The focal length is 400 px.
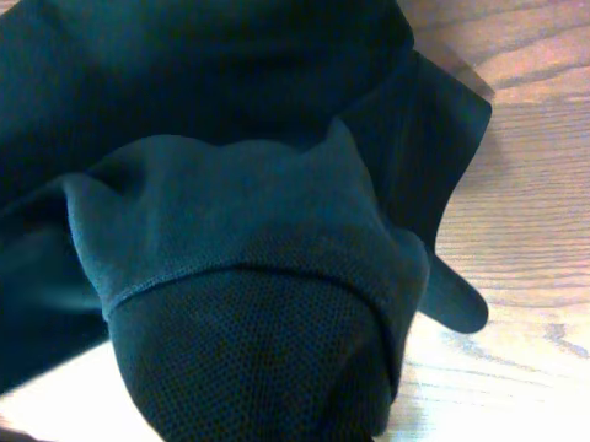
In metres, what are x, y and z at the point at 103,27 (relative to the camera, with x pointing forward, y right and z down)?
(0.290, -0.144, -0.146)

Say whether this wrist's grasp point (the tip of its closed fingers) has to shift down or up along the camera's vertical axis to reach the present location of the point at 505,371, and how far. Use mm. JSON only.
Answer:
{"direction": "down", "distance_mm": 100}

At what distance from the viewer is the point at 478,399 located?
0.378 meters

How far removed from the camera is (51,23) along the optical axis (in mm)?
295

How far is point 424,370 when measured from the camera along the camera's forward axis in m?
0.374

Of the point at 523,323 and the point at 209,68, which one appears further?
the point at 523,323

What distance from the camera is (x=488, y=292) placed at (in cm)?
34.2

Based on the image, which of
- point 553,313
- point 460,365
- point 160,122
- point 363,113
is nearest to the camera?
point 363,113

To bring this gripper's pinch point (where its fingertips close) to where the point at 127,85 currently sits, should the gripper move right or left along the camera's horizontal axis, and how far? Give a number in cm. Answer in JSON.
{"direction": "left", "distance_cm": 12.4}

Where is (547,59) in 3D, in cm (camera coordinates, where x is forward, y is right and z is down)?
(27.9, 17.3, -11.1)

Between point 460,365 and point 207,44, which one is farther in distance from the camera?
point 460,365

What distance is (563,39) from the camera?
0.900ft

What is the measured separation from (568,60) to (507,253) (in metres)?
0.145

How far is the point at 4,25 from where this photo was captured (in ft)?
0.976

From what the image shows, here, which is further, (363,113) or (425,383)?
(425,383)

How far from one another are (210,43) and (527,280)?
0.311m

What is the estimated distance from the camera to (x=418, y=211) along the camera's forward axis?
0.302 meters

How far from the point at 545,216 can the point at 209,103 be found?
0.272m

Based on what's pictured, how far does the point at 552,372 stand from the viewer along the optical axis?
14.15 inches

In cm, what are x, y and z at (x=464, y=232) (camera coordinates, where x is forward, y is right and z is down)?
(32.6, 13.5, 0.9)

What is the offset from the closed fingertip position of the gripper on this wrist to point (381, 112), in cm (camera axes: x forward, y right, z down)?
(18.8, 6.5, -11.1)

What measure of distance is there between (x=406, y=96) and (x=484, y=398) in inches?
11.26

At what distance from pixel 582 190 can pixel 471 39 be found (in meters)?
0.141

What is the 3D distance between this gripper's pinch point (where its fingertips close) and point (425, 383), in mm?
333

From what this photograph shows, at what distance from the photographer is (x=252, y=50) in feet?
0.929

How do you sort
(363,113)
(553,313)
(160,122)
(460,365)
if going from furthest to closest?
(460,365), (553,313), (160,122), (363,113)
